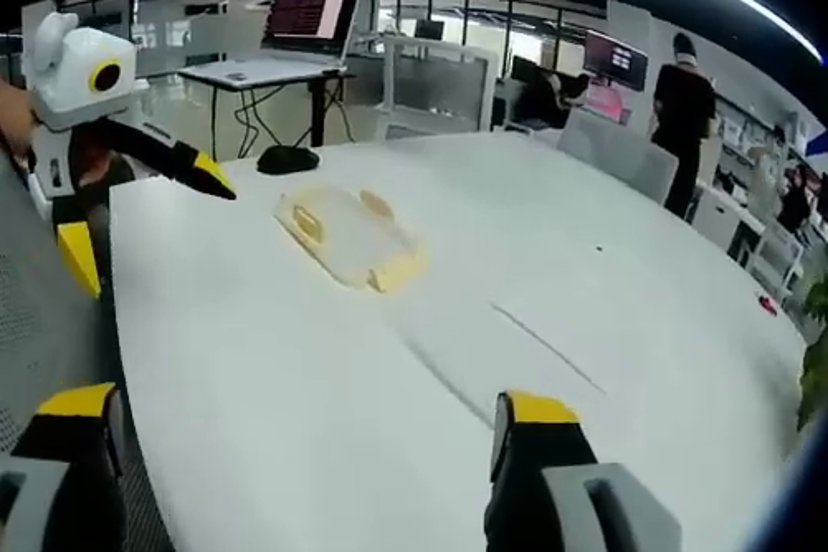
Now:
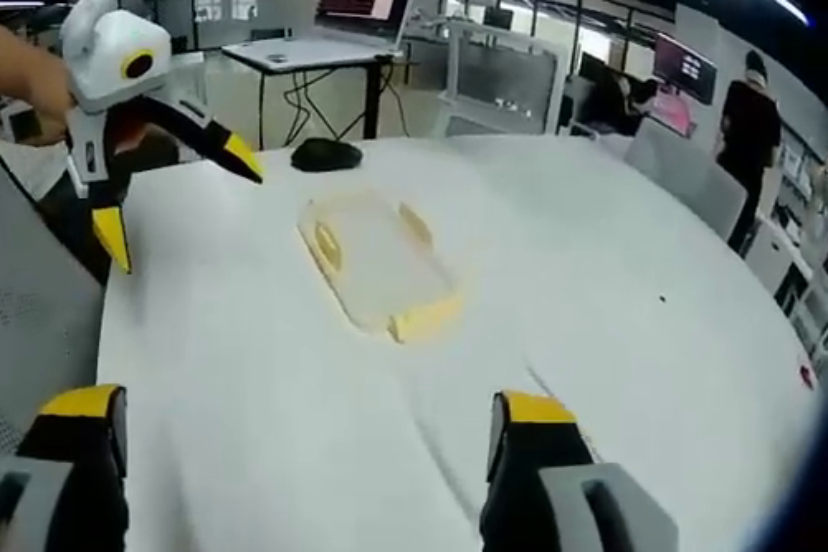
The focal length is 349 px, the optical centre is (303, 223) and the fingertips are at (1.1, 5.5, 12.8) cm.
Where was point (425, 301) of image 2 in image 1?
[397, 260]
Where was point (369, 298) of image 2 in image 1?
[349, 261]
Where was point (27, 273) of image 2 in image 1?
[34, 275]
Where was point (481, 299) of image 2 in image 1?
[443, 258]
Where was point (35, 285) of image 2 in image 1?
[42, 286]
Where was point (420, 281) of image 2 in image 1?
[389, 247]
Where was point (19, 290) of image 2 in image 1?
[28, 290]
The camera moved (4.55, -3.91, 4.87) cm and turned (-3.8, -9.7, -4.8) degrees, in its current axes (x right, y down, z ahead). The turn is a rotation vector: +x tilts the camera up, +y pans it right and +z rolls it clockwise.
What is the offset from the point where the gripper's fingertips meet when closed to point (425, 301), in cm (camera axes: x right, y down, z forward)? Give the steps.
Match in image 1: (397, 260)
Lens distortion: small
With the camera's turn undone = (397, 260) rotated by (3.8, 9.7, 4.8) degrees = (461, 249)
Disparity in y = 249 − 301 = -52 px
Pixels from centre = 249 − 223 = 26 px
Depth = (focal length × move down − pixels from centre × move ahead) ÷ disparity = (349 × (-3.91) − 26 × 4.87) ÷ (-52) = (-1364.59 − 126.62) ÷ (-52) = -1491.21 ÷ (-52) = 28.7 cm
Right of the camera ≈ 10.7 cm
Down from the camera ≈ 6.9 cm
Offset = (right, down, depth) − fingertips = (10.7, 6.9, 28.7) − (1.1, 5.5, 12.8) = (9.6, 1.4, 15.9) cm
Between the fingers? no
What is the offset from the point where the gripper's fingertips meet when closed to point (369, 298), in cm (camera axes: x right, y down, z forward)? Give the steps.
Match in image 1: (349, 261)
Lens distortion: small
With the camera's turn undone = (349, 261) rotated by (3.8, 9.7, 4.8) degrees = (408, 245)
Disparity in y = 245 − 298 = -53 px
Pixels from centre = 245 − 223 = 22 px
Depth = (focal length × move down − pixels from centre × move ahead) ÷ disparity = (349 × (-3.91) − 22 × 4.87) ÷ (-53) = (-1364.59 − 107.14) ÷ (-53) = -1471.73 ÷ (-53) = 27.8 cm
Right of the camera ≈ 5.4 cm
Down from the camera ≈ 6.2 cm
Offset = (right, down, depth) − fingertips = (5.4, 6.2, 27.8) − (1.1, 5.5, 12.8) = (4.3, 0.7, 15.0) cm
Between the fingers? no
